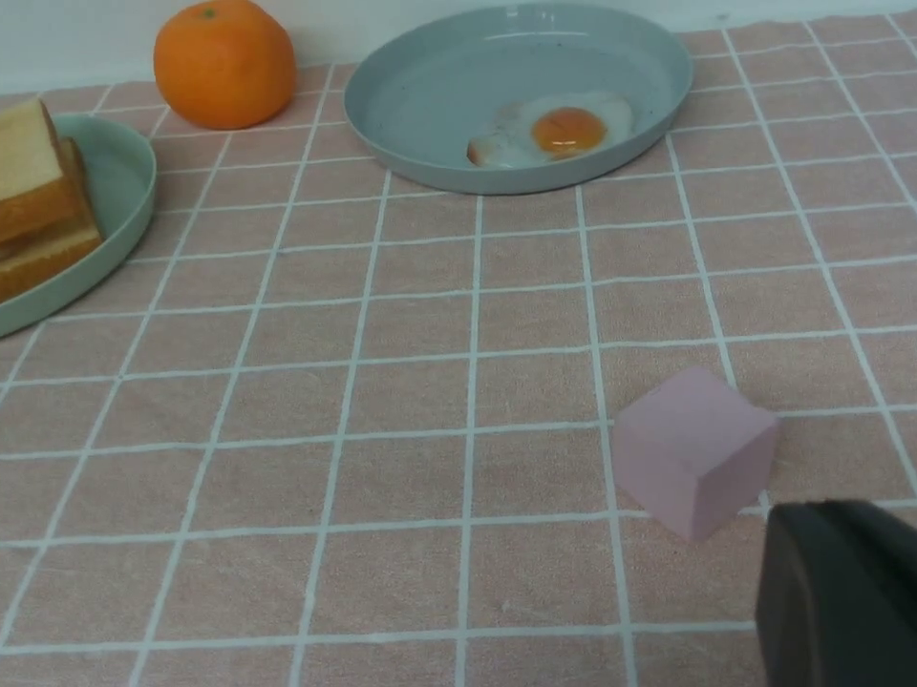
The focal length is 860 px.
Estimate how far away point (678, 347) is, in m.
0.334
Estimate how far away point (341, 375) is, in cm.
34.2
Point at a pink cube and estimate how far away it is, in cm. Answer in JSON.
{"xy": [696, 448], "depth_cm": 25.3}
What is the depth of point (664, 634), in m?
0.251
